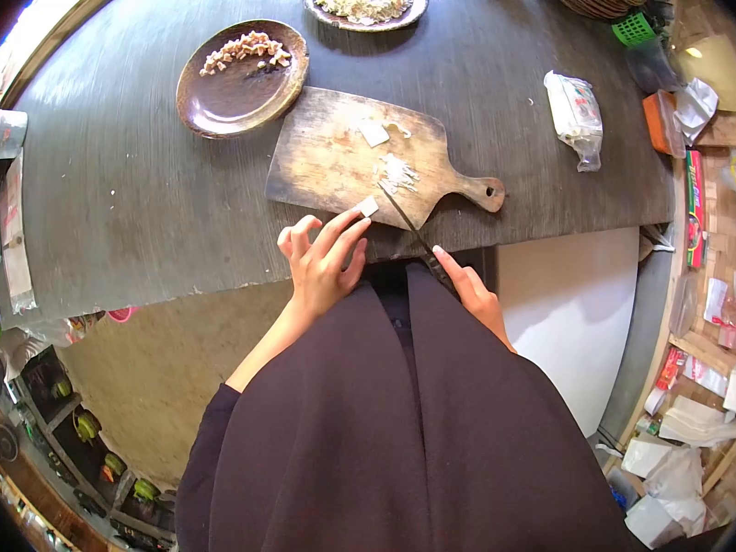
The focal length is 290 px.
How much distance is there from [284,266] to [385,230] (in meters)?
0.146

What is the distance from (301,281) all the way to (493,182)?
294mm

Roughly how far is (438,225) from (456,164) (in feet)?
0.305

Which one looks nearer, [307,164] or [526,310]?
[307,164]

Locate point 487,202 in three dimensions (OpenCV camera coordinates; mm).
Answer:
(167, -104, 365)

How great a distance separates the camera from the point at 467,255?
2.157ft

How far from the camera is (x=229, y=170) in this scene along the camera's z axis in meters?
0.339

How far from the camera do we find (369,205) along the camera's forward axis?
349mm

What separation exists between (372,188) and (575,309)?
0.576 m

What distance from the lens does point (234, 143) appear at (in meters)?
0.330

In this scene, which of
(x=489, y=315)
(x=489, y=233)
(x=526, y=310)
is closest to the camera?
(x=489, y=315)

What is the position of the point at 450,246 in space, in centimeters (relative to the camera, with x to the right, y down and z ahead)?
(11.7, -4.2, 39.2)

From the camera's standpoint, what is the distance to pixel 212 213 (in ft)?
1.148

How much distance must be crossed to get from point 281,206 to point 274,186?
1.26 inches

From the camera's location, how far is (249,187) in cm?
34.7

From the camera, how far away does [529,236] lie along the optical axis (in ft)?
1.314

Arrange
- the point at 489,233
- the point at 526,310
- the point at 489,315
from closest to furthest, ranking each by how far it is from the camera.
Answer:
the point at 489,315 → the point at 489,233 → the point at 526,310

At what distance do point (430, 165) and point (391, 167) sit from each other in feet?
0.172

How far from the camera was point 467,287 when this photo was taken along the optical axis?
0.316 meters

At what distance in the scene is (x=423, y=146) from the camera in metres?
0.341

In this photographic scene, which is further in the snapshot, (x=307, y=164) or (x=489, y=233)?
(x=489, y=233)

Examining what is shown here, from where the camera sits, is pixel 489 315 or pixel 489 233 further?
pixel 489 233

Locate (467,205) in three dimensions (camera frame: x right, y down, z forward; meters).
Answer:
(0.141, -0.100, 0.377)
